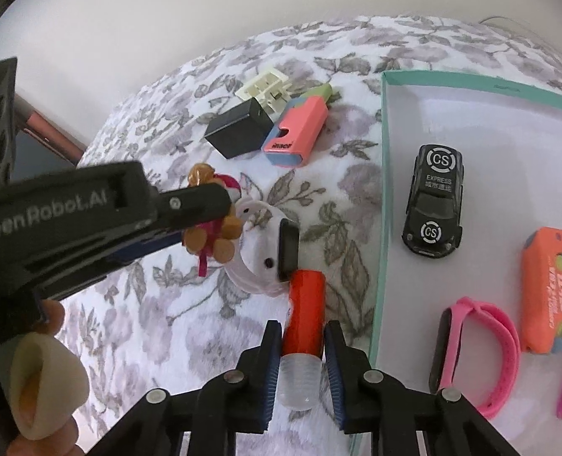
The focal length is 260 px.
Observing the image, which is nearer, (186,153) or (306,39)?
(186,153)

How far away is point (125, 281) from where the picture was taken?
0.791 feet

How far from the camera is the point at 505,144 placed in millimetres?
134

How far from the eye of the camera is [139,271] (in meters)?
0.236

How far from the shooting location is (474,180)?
13.7cm

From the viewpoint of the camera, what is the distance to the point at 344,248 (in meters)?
0.159

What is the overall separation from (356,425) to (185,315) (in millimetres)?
165

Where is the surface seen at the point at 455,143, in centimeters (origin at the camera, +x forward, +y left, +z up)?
(15.3, -12.7, 6.8)

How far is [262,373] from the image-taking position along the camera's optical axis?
79 mm

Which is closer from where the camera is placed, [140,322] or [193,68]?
[140,322]

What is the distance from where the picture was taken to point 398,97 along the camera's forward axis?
0.185m

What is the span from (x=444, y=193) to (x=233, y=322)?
15.6 cm

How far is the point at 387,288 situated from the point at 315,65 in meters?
0.267

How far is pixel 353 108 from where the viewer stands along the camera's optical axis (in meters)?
0.209

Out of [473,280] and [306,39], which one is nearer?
[473,280]

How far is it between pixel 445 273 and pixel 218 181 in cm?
13.6

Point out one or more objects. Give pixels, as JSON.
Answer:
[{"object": "clear cap", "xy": [298, 384]}]

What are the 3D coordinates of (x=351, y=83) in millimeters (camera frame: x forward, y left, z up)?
(227, -67, 151)
